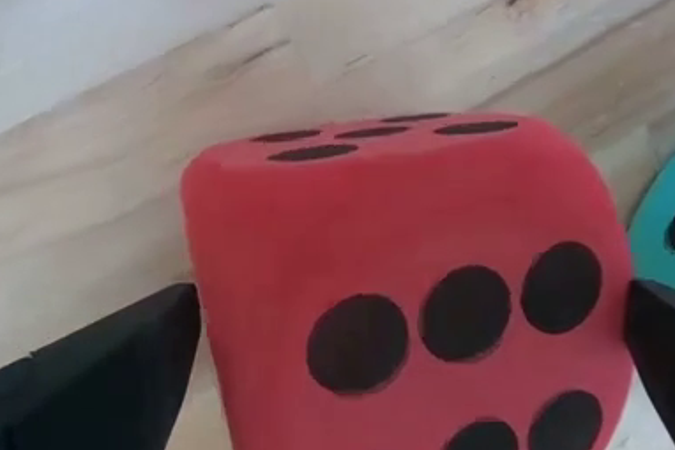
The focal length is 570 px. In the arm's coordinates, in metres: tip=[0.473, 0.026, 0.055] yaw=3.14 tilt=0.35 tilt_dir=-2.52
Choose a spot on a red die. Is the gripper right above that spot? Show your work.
Red die: pixel (414, 325)
Spot straight below the gripper: (418, 308)
Error right in the image ≈ -0.008 m
Error up in the image ≈ 0.003 m
Image right, in the arm's axes = (cos(yaw), sin(yaw)) = (cos(3.14), sin(3.14)) = (-1.000, 0.002)
Image up, in the arm's axes = (-sin(yaw), cos(yaw)) = (-0.002, -1.000)
Move = error right * image right + error up * image up = -0.008 * (-1.000, 0.002) + 0.003 * (-0.002, -1.000) = (0.008, -0.003) m
New position = tip + move = (0.473, 0.026) + (0.008, -0.003) = (0.481, 0.023) m
Length of the move = sqrt(0.008^2 + (-0.003)^2) = 0.009 m
Lined up (within 0.02 m)? 0.009 < 0.02, so yes
